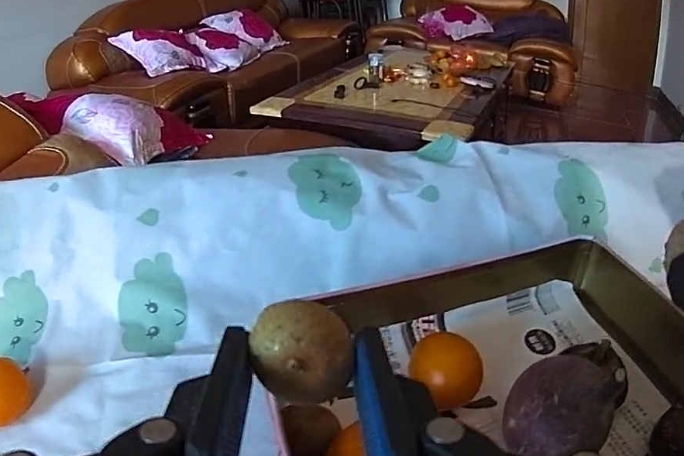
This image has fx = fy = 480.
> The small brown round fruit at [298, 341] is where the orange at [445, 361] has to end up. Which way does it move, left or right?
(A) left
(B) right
(A)
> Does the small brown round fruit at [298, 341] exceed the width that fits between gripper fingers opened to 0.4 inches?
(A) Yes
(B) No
(A)
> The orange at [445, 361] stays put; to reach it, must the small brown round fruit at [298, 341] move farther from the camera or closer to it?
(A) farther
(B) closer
(A)
